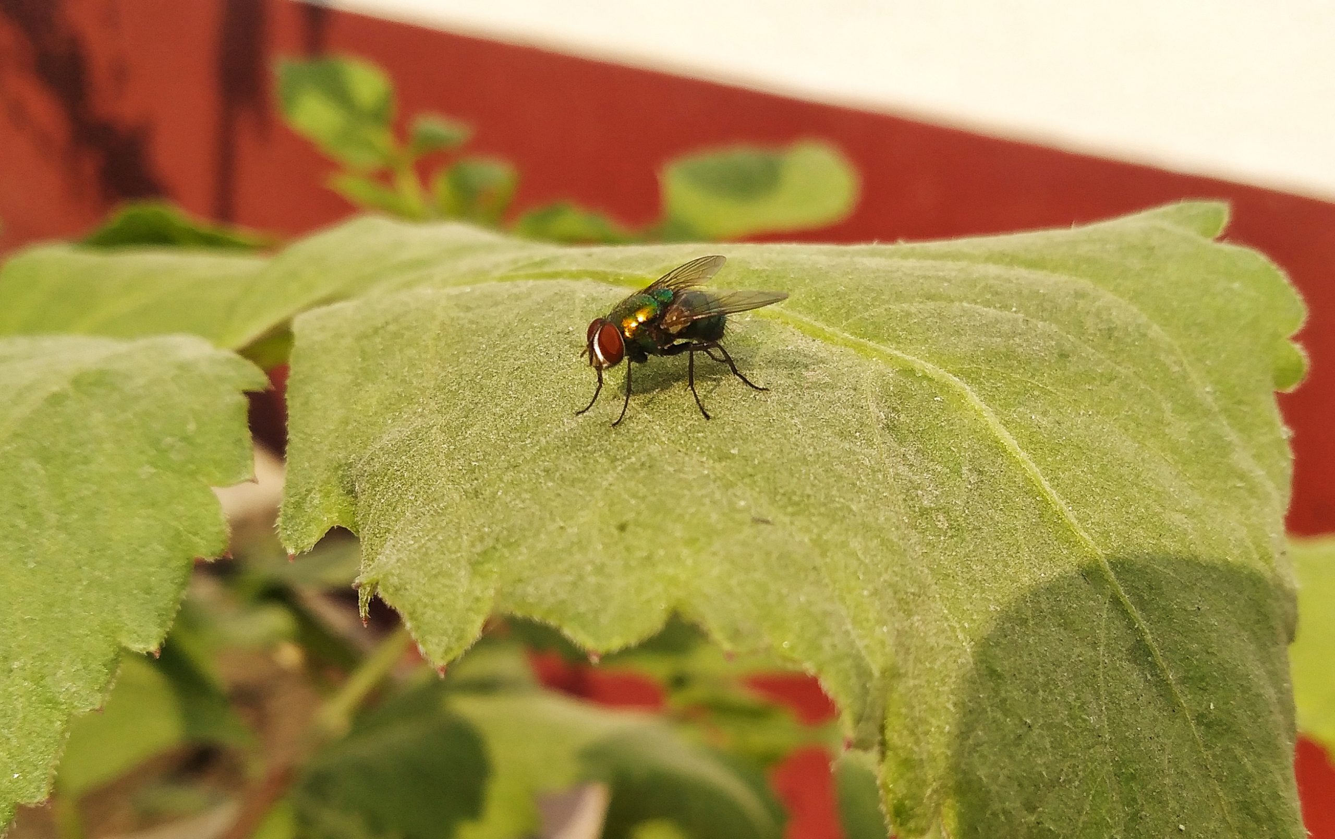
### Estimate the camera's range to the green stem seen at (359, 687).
104mm.

